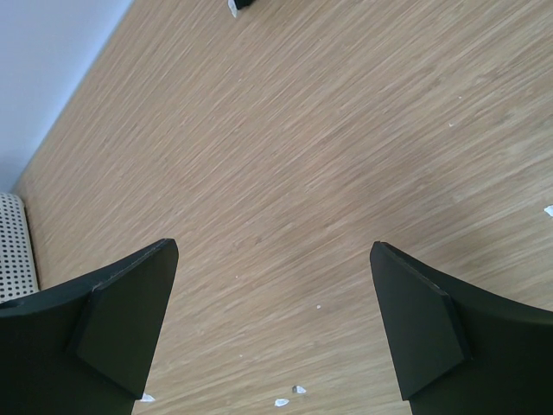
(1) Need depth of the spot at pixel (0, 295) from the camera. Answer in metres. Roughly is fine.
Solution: 0.61
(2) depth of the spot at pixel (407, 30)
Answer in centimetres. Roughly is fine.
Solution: 27
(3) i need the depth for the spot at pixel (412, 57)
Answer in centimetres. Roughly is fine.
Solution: 27
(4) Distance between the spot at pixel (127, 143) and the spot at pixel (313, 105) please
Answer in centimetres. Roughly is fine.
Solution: 32
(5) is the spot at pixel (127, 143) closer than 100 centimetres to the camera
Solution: Yes.
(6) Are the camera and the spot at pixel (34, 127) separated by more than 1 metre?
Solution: No.
